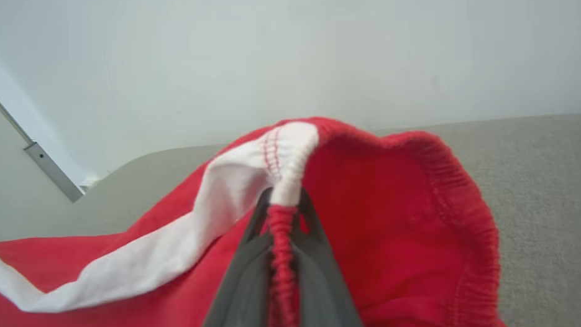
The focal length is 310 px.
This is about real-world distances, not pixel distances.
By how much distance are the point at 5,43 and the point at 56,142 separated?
30.2 centimetres

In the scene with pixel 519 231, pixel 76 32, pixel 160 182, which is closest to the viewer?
pixel 519 231

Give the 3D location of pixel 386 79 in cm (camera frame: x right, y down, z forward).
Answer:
(14.6, -12.8, 46.6)

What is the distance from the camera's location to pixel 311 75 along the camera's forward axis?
19.94 inches

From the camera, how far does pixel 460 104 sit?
445mm

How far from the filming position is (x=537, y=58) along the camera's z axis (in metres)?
0.378

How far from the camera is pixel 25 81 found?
0.825 metres

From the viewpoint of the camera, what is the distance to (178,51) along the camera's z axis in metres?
0.579

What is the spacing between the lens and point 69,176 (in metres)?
0.987

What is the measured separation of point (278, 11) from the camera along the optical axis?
466 mm

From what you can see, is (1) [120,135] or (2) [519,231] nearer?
(2) [519,231]

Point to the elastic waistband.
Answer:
(289, 147)

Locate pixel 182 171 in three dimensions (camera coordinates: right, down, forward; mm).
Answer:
(-139, 10, 394)

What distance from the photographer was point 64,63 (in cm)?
71.8

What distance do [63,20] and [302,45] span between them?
1.794 ft

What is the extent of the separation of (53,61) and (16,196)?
456 millimetres

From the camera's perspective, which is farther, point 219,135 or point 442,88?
point 219,135

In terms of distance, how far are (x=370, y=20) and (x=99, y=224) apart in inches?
16.98
